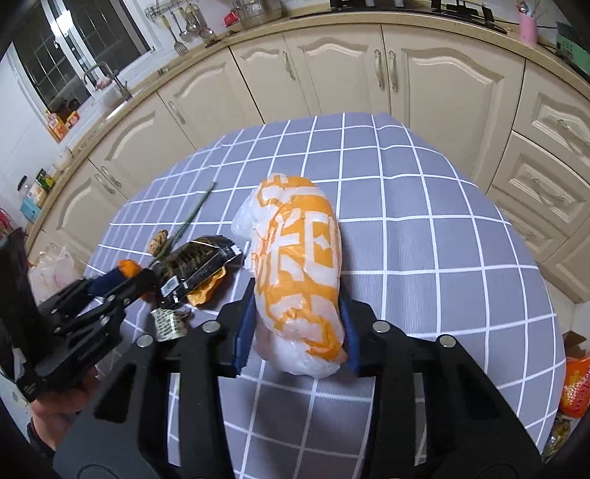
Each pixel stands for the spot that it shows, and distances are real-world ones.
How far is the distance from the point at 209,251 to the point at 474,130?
72.4cm

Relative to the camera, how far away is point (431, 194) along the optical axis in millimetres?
145

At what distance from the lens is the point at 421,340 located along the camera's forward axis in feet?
0.23

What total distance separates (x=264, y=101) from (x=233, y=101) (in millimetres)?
166

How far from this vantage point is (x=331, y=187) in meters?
0.18

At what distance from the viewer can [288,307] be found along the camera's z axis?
85mm

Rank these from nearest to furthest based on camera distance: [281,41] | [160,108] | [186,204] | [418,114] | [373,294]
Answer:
[373,294] < [186,204] < [418,114] < [281,41] < [160,108]

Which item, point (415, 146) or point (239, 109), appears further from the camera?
point (239, 109)

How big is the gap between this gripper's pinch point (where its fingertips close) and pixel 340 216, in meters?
0.06

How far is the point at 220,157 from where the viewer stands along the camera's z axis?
10.00 inches

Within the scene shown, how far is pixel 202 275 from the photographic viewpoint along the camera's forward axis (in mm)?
154

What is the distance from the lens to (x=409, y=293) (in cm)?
11.7

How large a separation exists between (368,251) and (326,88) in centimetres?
83.3

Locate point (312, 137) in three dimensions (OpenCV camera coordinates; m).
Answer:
(0.016, -0.093, 0.221)

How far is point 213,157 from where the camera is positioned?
260mm

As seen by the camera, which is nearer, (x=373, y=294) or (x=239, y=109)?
(x=373, y=294)

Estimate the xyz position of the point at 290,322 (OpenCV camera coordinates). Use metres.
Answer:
(-0.003, 0.037, 0.082)

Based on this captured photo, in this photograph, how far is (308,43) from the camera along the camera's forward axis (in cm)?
61.4

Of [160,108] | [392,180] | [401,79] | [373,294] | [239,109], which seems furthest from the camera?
[239,109]

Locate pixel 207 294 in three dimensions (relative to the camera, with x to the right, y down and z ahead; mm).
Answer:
(-63, 47, 147)

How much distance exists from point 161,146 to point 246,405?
3.653 ft

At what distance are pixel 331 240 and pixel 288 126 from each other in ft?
0.62

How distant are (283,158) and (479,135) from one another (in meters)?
0.63

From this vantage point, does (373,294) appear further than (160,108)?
No

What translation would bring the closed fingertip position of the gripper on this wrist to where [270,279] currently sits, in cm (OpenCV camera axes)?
(-1.2, -1.5, -3.5)

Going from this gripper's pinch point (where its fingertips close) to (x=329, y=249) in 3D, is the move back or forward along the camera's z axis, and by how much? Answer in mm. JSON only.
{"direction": "back", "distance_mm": 27}

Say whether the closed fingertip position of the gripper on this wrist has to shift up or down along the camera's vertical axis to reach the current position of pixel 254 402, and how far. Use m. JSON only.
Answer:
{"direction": "down", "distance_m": 0.070}
